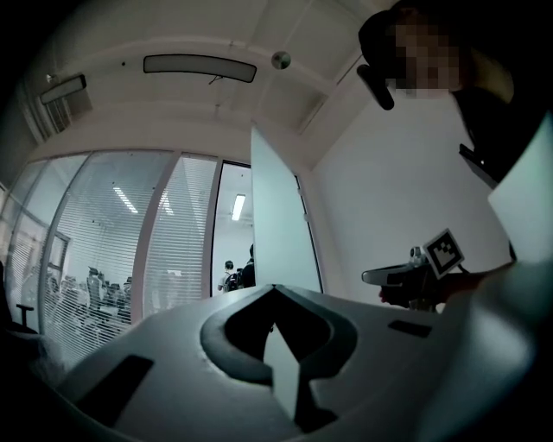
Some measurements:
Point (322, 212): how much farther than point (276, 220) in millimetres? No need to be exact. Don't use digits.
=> Seven hundred fifty-seven millimetres.
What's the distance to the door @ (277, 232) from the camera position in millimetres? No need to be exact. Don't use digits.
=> Six hundred twenty-three millimetres.
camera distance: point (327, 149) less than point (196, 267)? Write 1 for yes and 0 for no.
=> 0
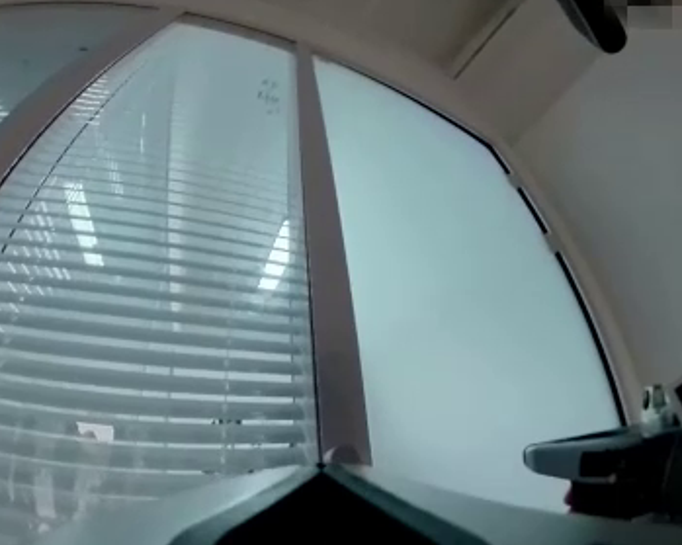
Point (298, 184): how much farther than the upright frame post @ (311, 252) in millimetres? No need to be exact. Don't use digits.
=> Seventy-nine millimetres.
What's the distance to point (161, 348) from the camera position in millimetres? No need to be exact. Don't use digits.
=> Two hundred twenty-nine millimetres.
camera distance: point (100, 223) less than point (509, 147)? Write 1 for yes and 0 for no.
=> 1
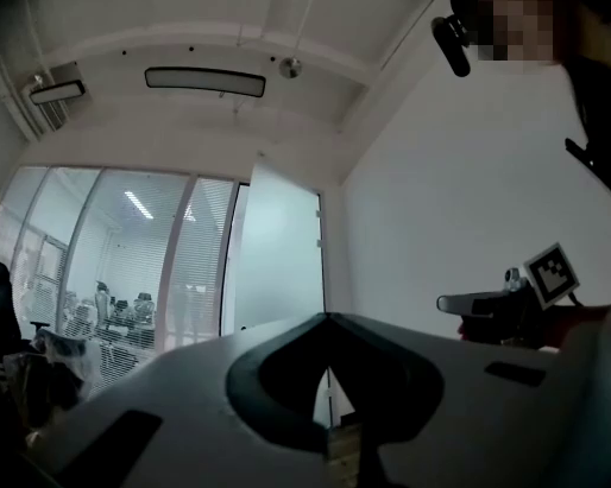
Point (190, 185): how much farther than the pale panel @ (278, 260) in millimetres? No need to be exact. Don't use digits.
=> Two hundred ninety-seven millimetres.
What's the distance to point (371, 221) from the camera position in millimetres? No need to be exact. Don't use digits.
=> One thousand four hundred two millimetres.
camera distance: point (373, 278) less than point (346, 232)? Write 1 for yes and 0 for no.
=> 1
